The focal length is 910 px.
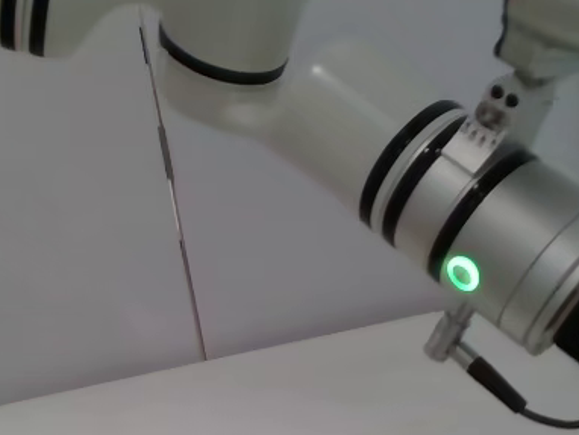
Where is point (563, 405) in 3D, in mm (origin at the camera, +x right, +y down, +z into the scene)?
(154, 106, 516)

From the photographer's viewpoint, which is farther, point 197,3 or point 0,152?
point 0,152

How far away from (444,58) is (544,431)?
0.30 m

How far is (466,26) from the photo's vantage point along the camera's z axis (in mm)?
678

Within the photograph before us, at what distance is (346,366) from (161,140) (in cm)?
19.9

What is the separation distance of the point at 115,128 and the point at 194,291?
12.8cm

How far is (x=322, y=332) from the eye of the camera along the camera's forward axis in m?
0.69

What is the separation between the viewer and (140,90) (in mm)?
622

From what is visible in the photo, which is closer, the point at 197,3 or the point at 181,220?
the point at 197,3

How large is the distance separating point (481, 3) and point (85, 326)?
1.201ft

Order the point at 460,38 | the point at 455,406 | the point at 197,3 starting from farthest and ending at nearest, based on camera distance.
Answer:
the point at 460,38 → the point at 455,406 → the point at 197,3

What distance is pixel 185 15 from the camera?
0.32 meters

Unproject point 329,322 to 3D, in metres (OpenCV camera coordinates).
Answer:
(0.030, 0.079, 0.688)

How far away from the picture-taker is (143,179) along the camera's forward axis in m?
0.63

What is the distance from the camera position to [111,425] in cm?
58.0

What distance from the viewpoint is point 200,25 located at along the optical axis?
0.32 m

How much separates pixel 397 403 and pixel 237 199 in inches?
7.66

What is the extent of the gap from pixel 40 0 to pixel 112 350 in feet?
1.25

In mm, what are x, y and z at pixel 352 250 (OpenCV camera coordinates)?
(47, 25, 682)

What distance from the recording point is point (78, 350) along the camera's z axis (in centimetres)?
64.3

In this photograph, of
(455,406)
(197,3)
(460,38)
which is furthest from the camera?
(460,38)

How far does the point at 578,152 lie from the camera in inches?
28.42
